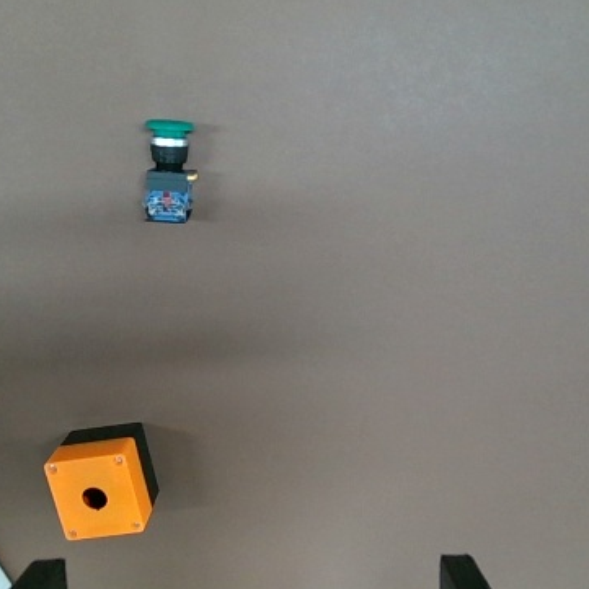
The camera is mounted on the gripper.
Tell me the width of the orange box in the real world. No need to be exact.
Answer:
About 9 cm.
